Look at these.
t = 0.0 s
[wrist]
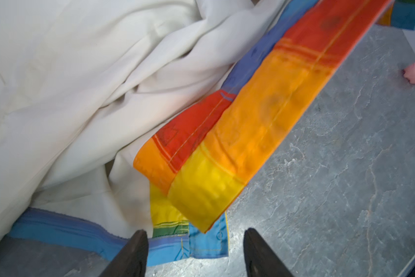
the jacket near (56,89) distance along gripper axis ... 78 millimeters
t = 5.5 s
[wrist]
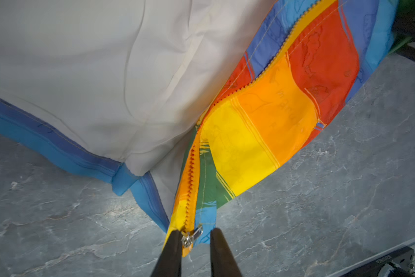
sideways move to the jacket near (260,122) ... 75 millimeters to the right
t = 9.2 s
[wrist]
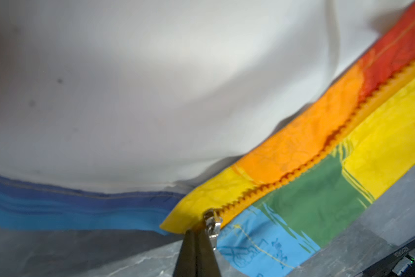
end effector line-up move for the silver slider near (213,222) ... 13 millimeters to the right, then 7 millimeters up
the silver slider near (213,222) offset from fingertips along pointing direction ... 6 millimeters
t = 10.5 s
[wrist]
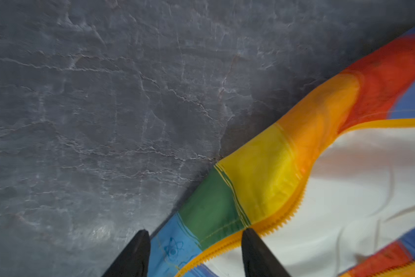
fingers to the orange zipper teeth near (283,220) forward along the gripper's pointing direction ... 17 millimeters
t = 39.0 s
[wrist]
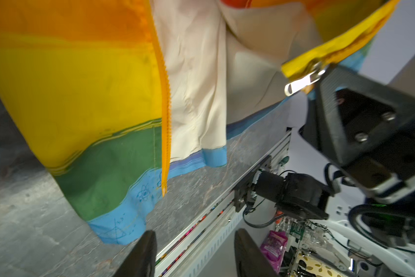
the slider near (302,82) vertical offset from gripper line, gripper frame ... 72 millimeters up
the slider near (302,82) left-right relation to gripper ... right
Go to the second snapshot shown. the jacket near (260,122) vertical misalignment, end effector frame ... 27 millimeters up
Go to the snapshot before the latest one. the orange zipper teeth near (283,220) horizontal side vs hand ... right
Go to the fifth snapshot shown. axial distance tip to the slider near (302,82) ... 62 millimeters
